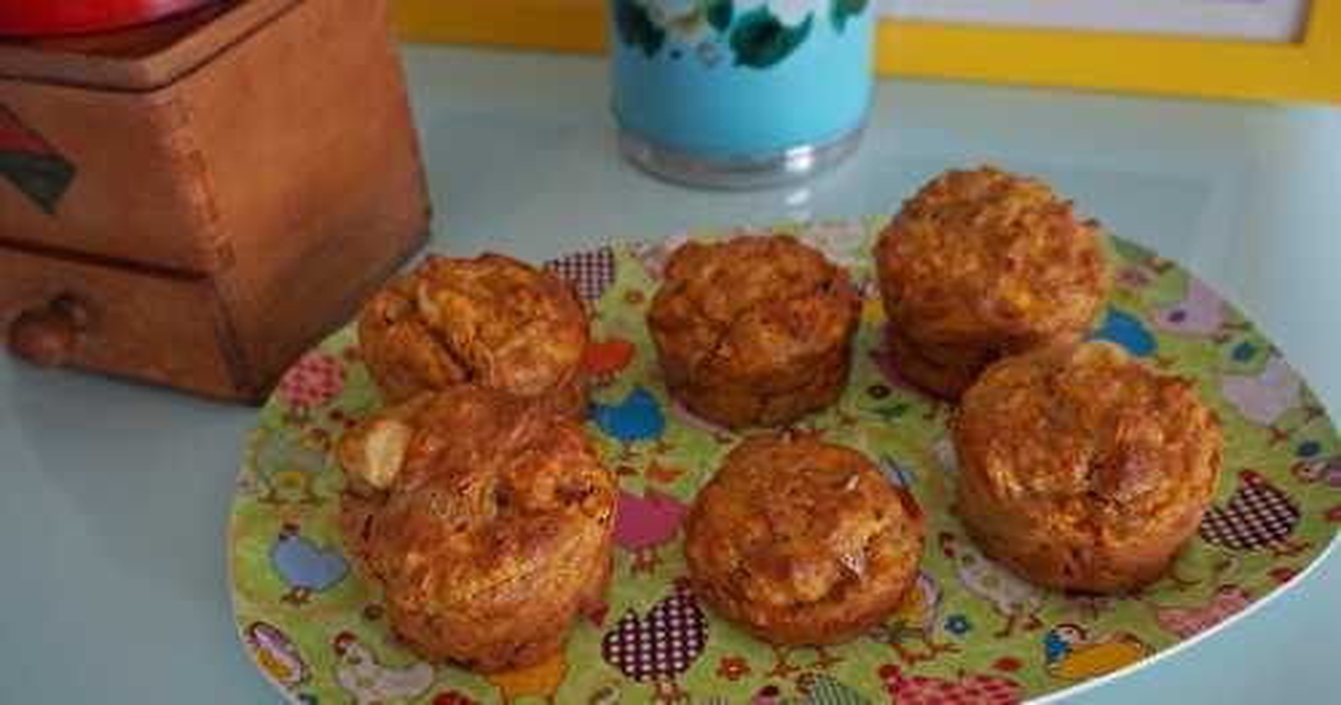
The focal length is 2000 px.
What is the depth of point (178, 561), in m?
0.539
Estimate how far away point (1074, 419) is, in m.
0.502
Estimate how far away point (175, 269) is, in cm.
55.7
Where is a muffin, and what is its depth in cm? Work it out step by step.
Pixel: (478, 524)
Endpoints: (392, 408), (561, 644)
Apparent span = √((561 - 392)² + (644 - 408)²) = 290 px
Physical span ≈ 7.0 cm
Depth = focal length × physical span / apparent span = 2000 × 7.0 / 290 = 48.3 cm
